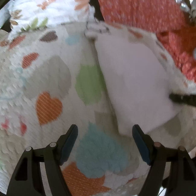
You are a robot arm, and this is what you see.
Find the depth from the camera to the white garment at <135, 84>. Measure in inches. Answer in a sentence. The distance from the camera to the white garment at <135, 84> is 7.4 inches.
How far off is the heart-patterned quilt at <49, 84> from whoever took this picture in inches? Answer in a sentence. The distance between the lens and the heart-patterned quilt at <49, 84> is 6.7 inches.
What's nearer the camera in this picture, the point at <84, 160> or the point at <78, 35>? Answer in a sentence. Of the point at <84, 160> and the point at <78, 35>, nearest the camera position is the point at <84, 160>.
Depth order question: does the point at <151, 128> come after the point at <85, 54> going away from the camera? nope
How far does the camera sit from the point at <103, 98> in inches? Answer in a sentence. The camera is separated from the point at <103, 98> by 6.8 inches.
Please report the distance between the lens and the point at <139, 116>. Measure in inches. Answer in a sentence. The camera's distance to the point at <139, 116> comes out to 6.3 inches.
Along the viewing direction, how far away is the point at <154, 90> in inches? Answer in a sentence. Measured from the camera, the point at <154, 90> is 7.7 inches away.
